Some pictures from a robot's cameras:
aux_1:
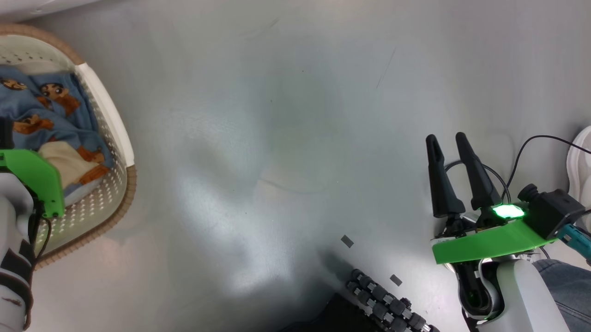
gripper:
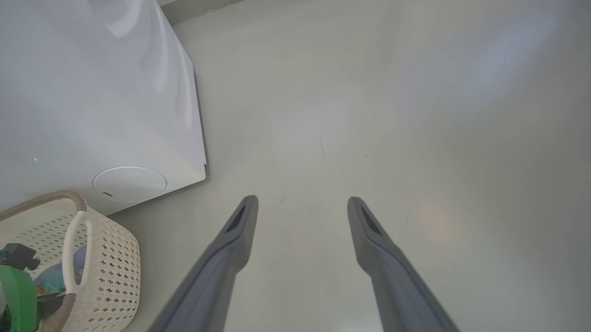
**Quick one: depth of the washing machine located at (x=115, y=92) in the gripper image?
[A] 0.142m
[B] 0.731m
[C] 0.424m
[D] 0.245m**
[D] 0.245m

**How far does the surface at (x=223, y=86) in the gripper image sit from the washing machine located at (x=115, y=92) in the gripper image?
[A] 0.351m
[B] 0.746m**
[A] 0.351m

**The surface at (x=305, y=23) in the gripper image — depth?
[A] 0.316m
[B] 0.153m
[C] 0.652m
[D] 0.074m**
[C] 0.652m

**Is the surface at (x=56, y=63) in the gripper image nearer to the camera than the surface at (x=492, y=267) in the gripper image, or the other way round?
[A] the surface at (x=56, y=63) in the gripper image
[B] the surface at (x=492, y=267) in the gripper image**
[A] the surface at (x=56, y=63) in the gripper image

